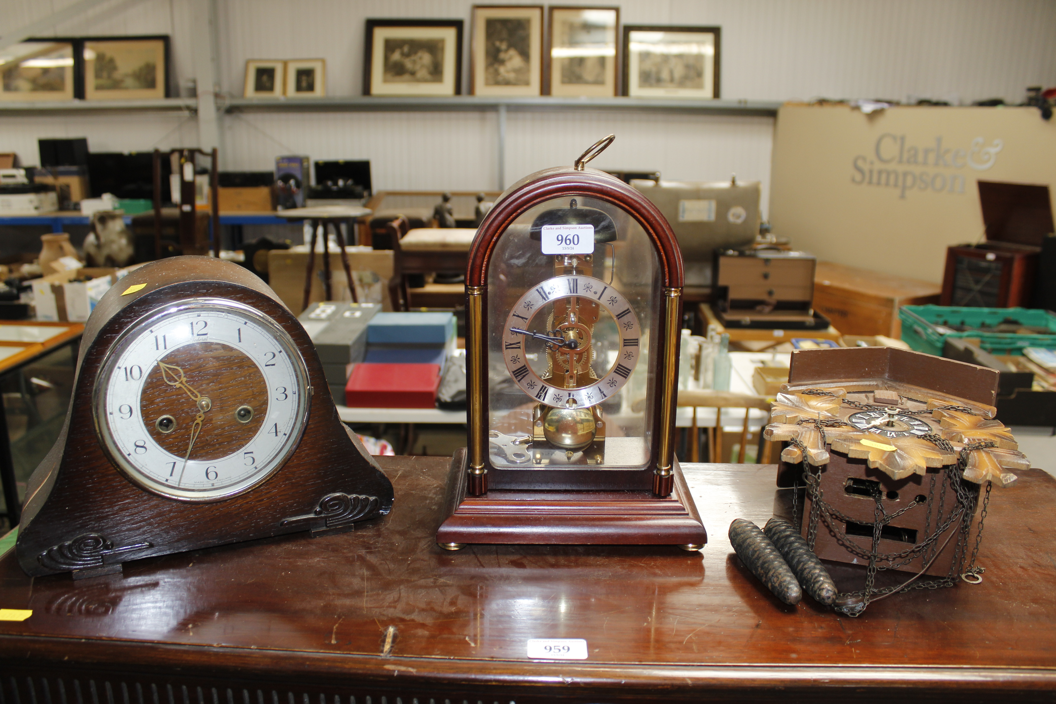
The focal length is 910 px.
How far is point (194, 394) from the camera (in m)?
0.79
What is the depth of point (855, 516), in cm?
78.5
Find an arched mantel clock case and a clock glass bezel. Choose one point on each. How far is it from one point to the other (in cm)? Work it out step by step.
Arched mantel clock case: pixel (570, 370), depth ≈ 85.5 cm
Clock glass bezel: pixel (280, 415), depth ≈ 81.0 cm
Offset across the image ≈ 26.3 cm
Depth offset = 85.5 - 81.0 = 4.5 cm
Straight-line distance = √(offset across the image² + depth offset²) = √(26.3² + 4.5²) = 26.7 cm
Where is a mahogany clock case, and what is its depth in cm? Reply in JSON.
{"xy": [153, 523], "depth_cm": 78.9}
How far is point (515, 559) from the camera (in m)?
0.81
